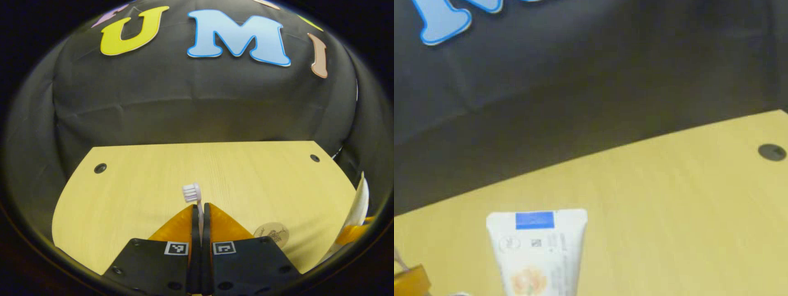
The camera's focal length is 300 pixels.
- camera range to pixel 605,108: 0.559 metres
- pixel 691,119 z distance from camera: 0.584 metres
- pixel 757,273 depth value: 0.284 metres
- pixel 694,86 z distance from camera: 0.538 metres
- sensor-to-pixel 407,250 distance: 0.489 metres
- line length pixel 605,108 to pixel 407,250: 0.500 metres
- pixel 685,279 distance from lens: 0.304 metres
